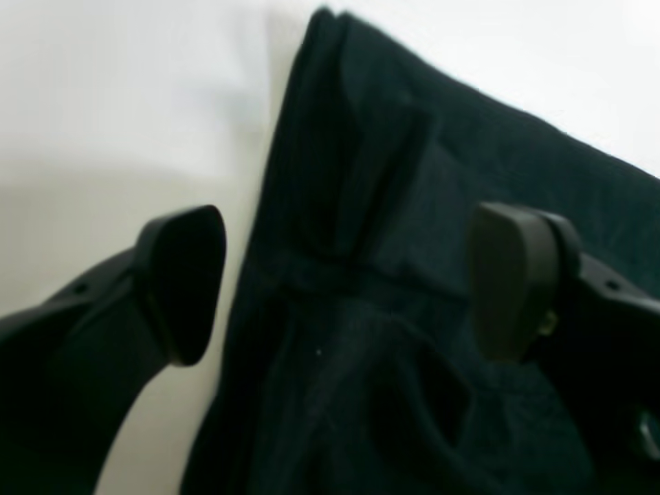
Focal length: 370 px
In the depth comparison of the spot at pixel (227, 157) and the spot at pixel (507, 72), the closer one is the spot at pixel (227, 157).
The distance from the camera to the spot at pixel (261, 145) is 14.5 cm.
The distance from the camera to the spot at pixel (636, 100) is 19.3 cm.
